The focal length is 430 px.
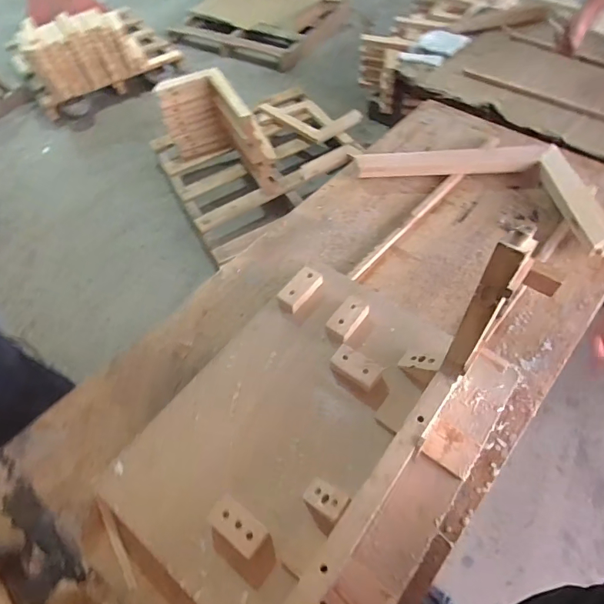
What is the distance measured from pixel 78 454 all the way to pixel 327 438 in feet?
1.287

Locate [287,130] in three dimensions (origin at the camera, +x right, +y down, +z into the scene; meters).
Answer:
(-0.084, -0.997, 2.467)

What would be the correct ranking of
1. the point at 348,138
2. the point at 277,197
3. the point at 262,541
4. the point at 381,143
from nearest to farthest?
the point at 262,541, the point at 381,143, the point at 277,197, the point at 348,138

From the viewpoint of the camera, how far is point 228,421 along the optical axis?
0.658m

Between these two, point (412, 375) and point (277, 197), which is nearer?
point (412, 375)

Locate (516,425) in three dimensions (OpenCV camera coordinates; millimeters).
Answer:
(337, 193, 661)

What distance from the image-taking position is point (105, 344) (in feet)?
5.791

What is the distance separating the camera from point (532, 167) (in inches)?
38.34

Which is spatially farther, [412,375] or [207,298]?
[207,298]

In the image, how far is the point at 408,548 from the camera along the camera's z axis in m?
0.548

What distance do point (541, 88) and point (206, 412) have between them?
4.298 feet

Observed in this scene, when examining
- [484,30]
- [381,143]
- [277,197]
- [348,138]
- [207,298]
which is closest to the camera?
[207,298]

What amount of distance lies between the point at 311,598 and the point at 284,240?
622 mm

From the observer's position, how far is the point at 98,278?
206.1cm

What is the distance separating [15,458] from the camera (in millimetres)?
699

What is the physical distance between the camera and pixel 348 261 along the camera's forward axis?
34.02 inches

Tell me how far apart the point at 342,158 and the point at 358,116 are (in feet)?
1.303

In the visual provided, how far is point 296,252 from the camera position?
34.71 inches

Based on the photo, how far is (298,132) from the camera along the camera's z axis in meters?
2.367

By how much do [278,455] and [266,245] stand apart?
0.434 metres

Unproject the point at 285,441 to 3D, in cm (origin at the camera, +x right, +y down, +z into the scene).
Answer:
(-2.4, 20.7, 64.2)

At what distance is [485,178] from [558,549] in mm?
1133

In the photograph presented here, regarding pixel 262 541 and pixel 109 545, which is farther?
pixel 109 545
